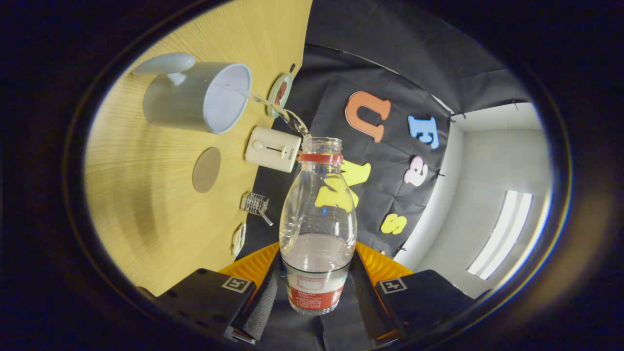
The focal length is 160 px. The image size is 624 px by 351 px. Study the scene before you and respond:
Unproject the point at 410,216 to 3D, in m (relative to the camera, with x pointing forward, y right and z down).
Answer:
(1.186, 0.809, 0.352)

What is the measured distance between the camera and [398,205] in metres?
1.10

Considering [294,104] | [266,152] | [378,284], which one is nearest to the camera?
[378,284]

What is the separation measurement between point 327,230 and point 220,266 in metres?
0.60

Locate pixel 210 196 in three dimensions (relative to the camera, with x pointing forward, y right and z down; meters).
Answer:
(0.314, -0.248, 0.040)

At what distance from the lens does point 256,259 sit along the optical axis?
10.1cm

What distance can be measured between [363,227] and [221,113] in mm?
1160

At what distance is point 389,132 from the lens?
0.92m

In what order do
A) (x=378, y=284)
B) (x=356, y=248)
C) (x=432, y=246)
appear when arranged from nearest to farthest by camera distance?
(x=378, y=284)
(x=356, y=248)
(x=432, y=246)

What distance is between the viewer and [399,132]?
93.9 cm

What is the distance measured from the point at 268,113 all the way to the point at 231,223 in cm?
48.2

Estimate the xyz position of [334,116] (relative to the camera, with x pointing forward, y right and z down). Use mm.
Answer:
(815, 96, -413)

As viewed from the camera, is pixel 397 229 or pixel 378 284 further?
pixel 397 229

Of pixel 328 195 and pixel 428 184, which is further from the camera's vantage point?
pixel 428 184

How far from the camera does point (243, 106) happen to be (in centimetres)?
15.4

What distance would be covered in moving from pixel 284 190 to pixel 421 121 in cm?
114.8

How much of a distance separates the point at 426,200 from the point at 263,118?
4.628ft

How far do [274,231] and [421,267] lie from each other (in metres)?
1.81

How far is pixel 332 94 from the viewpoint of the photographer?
0.77m

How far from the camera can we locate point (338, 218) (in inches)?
4.02

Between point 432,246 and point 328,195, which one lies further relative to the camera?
point 432,246

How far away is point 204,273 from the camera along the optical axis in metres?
0.06

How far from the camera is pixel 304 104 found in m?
0.76
